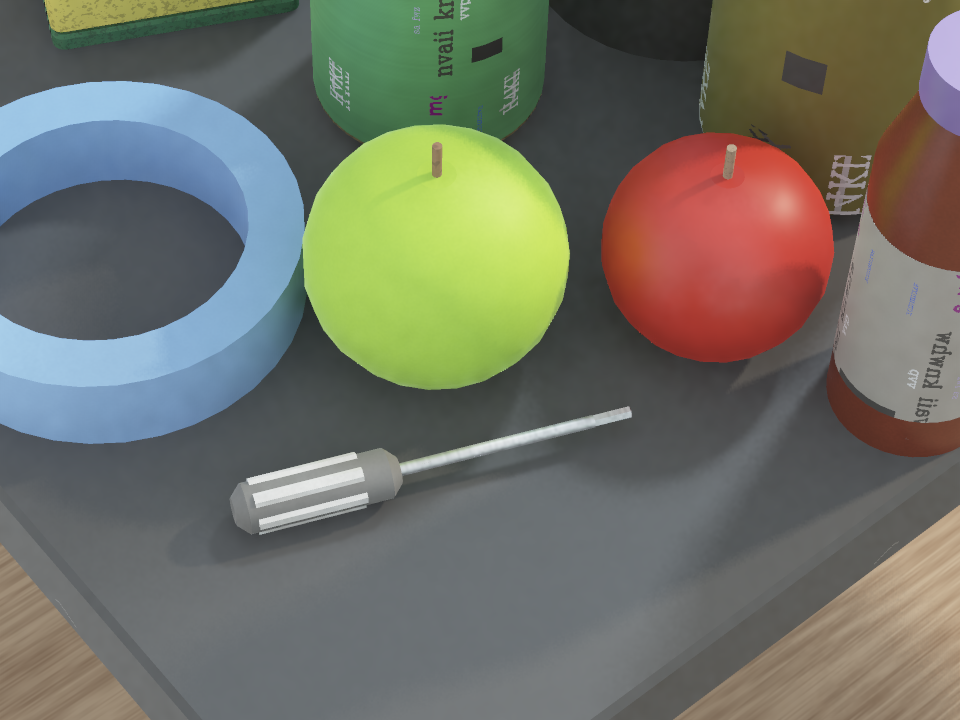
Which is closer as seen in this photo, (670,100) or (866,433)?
(866,433)

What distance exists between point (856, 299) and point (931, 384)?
28mm

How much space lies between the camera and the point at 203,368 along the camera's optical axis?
2.067 feet

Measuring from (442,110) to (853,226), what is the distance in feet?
0.386

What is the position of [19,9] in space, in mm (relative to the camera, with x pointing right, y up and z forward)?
(-135, 103, 736)

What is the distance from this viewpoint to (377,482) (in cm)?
62.1

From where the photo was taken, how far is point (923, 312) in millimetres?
599

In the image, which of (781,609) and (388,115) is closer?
(781,609)

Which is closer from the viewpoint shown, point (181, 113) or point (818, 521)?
point (818, 521)

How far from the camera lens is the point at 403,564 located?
2.034 ft

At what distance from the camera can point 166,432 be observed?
0.642 m

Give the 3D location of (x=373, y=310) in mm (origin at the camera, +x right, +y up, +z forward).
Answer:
(-26, 12, 613)

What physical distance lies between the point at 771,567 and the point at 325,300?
12.9 centimetres

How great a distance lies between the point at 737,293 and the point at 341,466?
0.107m

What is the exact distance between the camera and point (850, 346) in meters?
0.629

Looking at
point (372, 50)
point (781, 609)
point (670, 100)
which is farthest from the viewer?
point (670, 100)

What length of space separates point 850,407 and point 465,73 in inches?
5.38

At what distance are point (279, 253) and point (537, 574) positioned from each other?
0.356 feet

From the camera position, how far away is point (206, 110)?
68.0 centimetres

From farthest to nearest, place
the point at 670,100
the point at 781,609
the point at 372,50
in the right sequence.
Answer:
the point at 670,100
the point at 372,50
the point at 781,609

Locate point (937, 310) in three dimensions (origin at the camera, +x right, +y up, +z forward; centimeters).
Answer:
(10.9, 1.2, 59.7)

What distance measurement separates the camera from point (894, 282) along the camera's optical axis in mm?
597

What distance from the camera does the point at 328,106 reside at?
27.70 inches
